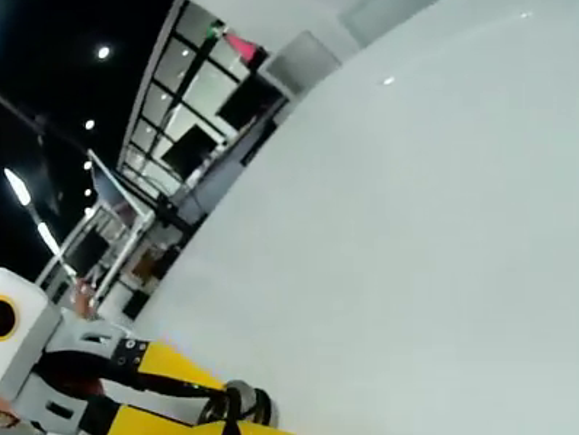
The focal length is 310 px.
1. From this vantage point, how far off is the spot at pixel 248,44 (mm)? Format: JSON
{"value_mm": 2211}
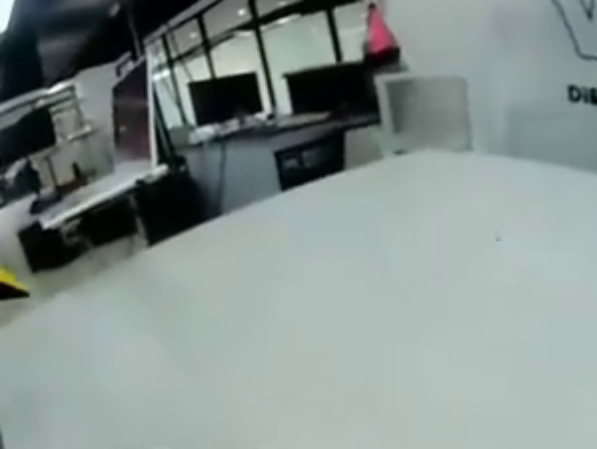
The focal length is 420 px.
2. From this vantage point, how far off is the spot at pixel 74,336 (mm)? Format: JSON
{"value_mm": 444}
